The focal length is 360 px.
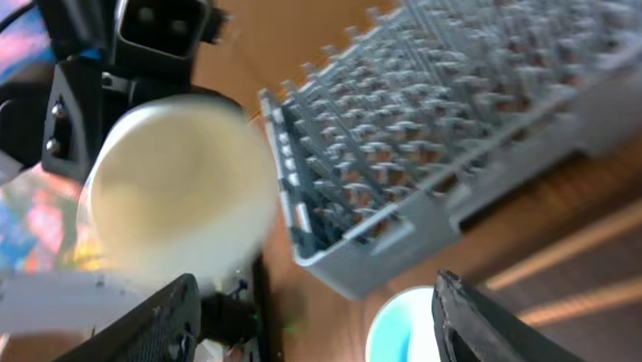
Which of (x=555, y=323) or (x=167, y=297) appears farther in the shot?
(x=555, y=323)

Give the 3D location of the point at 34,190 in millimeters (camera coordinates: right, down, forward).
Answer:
(-854, 28, 1022)

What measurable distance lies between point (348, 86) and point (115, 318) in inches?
21.04

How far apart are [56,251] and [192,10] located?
125.5 cm

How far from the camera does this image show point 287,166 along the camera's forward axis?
0.573 metres

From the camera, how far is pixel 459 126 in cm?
48.3

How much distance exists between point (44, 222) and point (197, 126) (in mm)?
1258

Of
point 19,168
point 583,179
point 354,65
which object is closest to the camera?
point 19,168

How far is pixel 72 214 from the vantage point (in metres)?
1.096

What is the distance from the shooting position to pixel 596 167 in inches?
14.42

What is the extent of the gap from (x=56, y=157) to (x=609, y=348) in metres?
0.412

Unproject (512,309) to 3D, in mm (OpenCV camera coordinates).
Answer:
(181, 122, 344)

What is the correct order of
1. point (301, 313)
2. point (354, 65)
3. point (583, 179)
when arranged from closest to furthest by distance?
point (583, 179), point (301, 313), point (354, 65)

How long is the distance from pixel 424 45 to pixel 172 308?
2.092 feet

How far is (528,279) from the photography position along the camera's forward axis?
349 millimetres

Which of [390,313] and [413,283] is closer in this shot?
[390,313]

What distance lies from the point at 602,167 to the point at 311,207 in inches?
13.57

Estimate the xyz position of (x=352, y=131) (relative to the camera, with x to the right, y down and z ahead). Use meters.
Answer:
(0.053, -0.086, 0.610)

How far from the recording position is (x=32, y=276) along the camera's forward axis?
36.9 cm

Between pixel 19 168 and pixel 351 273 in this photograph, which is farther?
pixel 351 273

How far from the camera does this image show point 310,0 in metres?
0.775

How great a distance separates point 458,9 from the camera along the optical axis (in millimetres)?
585

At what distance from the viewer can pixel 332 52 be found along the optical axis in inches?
33.82
